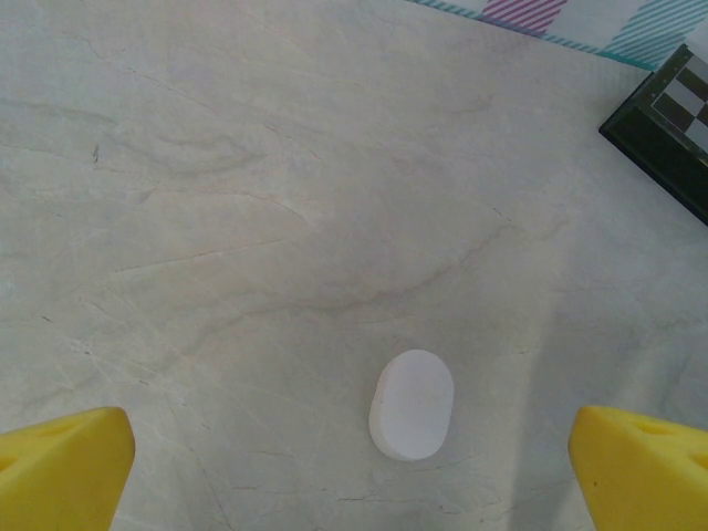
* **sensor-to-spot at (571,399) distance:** 291 millimetres
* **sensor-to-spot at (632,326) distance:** 336 millimetres
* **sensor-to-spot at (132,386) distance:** 220 millimetres
